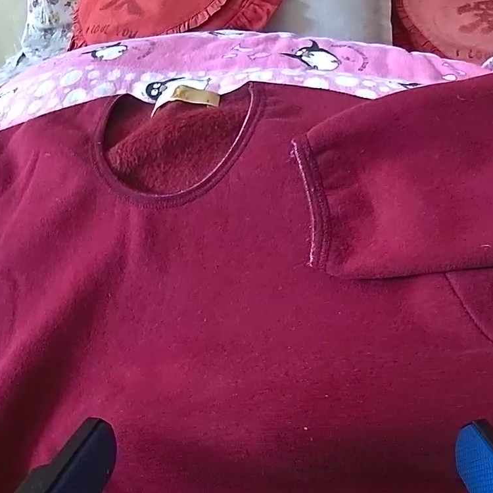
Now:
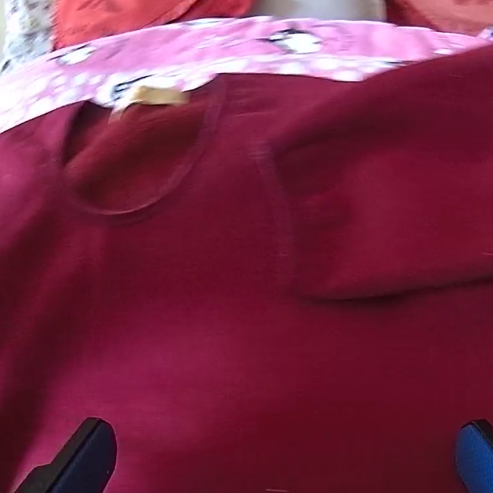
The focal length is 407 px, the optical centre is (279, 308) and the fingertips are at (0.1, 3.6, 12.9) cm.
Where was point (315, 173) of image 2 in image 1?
[339, 172]
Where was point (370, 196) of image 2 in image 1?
[385, 194]
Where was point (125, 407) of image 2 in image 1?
[152, 370]
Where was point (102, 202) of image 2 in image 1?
[140, 185]
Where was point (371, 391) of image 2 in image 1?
[381, 357]
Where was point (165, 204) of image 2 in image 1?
[201, 191]
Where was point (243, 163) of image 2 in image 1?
[275, 160]
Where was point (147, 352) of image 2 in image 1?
[178, 321]
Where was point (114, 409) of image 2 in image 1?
[142, 371]
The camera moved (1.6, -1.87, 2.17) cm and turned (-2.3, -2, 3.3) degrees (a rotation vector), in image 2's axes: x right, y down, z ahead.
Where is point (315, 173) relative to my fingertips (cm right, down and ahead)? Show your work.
In image 1: (339, 172)
Lens distortion: small
Corrected for the turn = (339, 172) rotated by (2.3, 2, -3.3) degrees = (346, 149)
Shift in x = 346 − 315 = 31 px
Pixels from centre = 346 − 279 = 67 px
Depth = (focal length × move right − pixels from centre × move ahead) ÷ shift = (407 × 1.6 − 67 × 2.17) ÷ 31 = (651.2 − 145.39) ÷ 31 = 505.81 ÷ 31 = 16.3 cm
Right of the camera ≈ 1.5 cm
Down from the camera ≈ -5.6 cm
Offset = (right, down, depth) − fingertips = (1.5, -5.6, 16.3) − (0.1, 3.6, 12.9) = (1.4, -9.2, 3.4) cm
If I closed now, would that point be between the fingertips? no
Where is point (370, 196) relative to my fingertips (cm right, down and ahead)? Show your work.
In image 1: (385, 194)
Lens distortion: too large to triangulate
Depth ≈ 15.7 cm
Right of the camera ≈ 3.6 cm
Down from the camera ≈ -4.5 cm
Offset = (right, down, depth) − fingertips = (3.6, -4.5, 15.7) − (0.1, 3.6, 12.9) = (3.5, -8.1, 2.8) cm
If I closed now, would that point be between the fingertips? no
